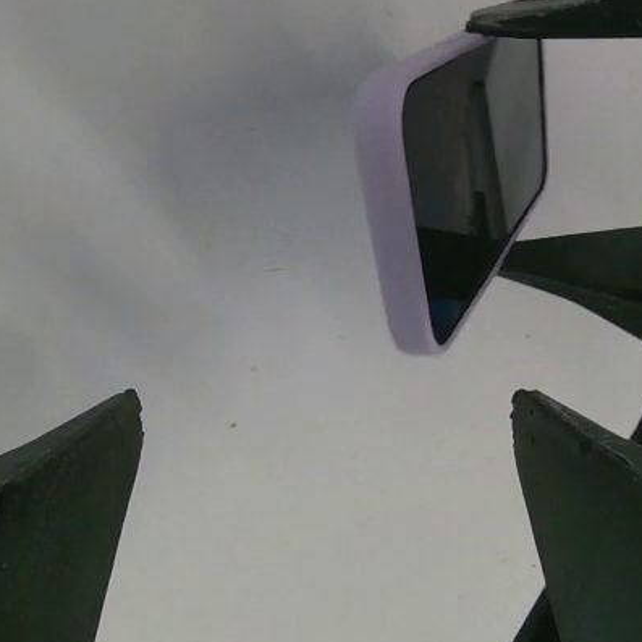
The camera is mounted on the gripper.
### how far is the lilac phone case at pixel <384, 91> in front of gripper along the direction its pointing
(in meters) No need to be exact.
0.05 m

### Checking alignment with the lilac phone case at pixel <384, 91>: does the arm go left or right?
Right

